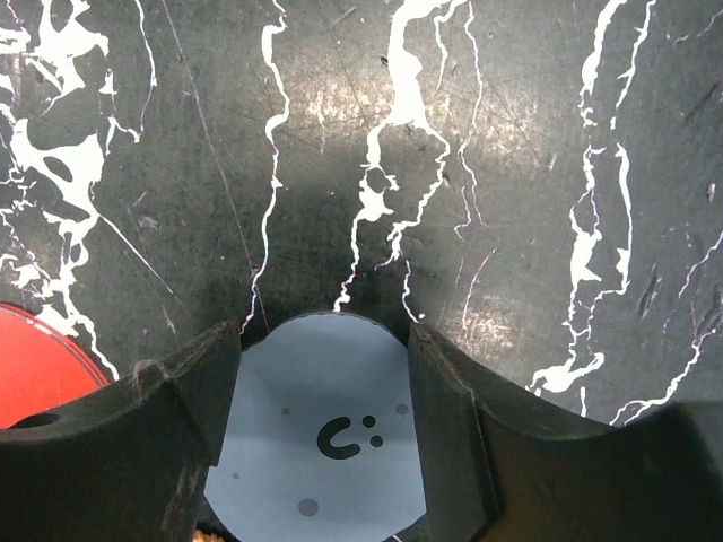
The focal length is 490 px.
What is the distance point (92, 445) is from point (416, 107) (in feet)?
0.380

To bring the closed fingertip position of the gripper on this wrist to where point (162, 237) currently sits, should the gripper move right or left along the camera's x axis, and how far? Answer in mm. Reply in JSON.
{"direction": "left", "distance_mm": 48}

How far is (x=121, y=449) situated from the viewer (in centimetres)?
6.9

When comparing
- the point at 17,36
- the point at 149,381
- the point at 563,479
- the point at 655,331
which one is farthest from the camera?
the point at 655,331

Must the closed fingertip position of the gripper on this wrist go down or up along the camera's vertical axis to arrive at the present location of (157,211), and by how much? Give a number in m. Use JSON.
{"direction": "up", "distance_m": 0.037}

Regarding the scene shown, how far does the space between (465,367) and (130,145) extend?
0.368 feet

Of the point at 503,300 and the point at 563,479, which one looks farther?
the point at 503,300

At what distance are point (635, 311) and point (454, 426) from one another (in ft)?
0.312

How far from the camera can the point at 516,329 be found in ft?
0.504

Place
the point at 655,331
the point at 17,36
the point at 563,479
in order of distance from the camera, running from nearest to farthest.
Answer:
the point at 563,479 → the point at 17,36 → the point at 655,331

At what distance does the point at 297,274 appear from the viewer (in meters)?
0.149

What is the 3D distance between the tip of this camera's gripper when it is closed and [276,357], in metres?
0.016

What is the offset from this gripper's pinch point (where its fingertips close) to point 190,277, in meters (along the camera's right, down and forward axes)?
(-0.040, -0.017, 0.000)

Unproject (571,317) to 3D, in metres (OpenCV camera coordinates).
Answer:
(0.065, 0.015, 0.153)

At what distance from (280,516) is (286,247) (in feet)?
0.300

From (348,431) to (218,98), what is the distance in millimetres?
109

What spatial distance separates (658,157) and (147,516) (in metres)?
0.156

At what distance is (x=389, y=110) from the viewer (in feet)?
0.459

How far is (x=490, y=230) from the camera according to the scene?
0.147 m

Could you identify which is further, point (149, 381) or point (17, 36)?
point (17, 36)

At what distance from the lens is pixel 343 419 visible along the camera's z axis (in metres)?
0.156

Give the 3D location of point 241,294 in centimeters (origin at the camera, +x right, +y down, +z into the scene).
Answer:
(-3.7, 0.7, 15.0)

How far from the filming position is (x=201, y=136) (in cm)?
14.0

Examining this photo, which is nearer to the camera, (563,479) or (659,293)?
(563,479)

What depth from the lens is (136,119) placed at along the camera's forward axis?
139 millimetres

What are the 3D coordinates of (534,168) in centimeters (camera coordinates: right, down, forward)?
(5.0, -3.0, 14.4)

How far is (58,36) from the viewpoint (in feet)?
0.441
